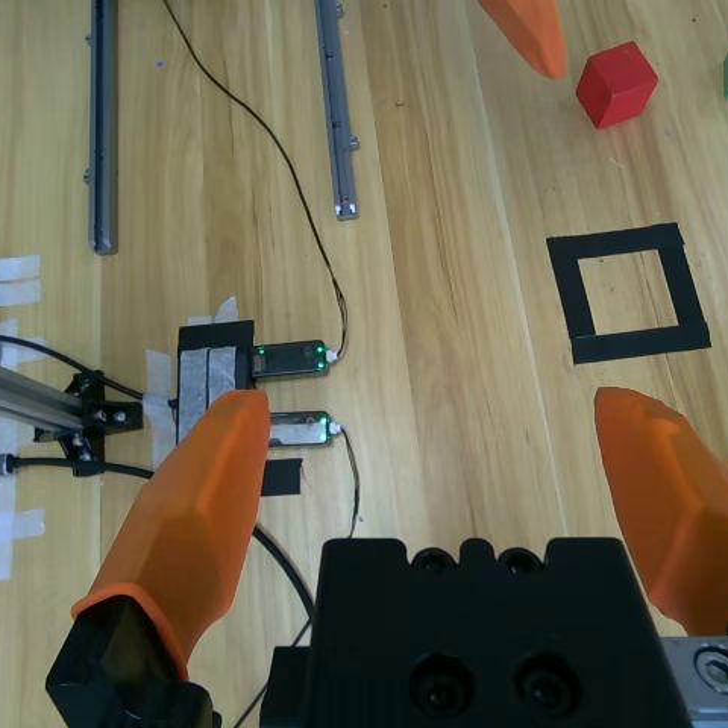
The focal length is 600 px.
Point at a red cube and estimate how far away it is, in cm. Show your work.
Location: (616, 84)
Edge pixels: (600, 52), (633, 117)
Size in pixels = √((633 − 600)² + (117 − 52)²) = 73 px
True size ≈ 5.6 cm
Distance = focal length × true size ÷ size in pixels = 600 × 5.6 ÷ 73 = 46.0 cm
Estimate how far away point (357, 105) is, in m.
0.490
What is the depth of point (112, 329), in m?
0.441
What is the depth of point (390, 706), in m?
0.062
